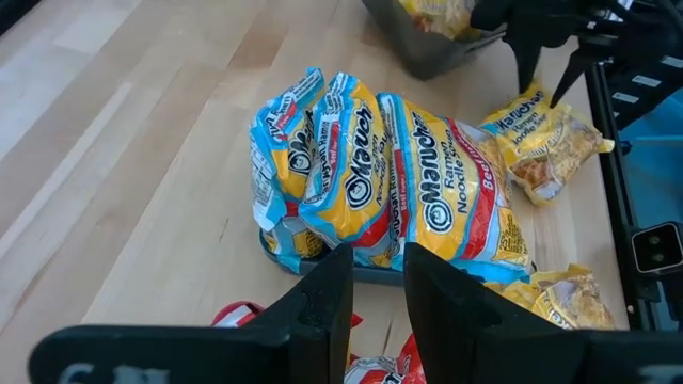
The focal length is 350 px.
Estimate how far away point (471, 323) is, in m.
0.060
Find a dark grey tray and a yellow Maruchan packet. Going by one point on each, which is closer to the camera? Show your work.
Dark grey tray: pixel (366, 275), depth ≈ 27.2 cm
Yellow Maruchan packet: pixel (549, 140), depth ≈ 37.7 cm
Comparison: 27.2 < 37.7
Closer to the camera: dark grey tray
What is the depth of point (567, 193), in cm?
39.4
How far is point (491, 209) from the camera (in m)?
0.238
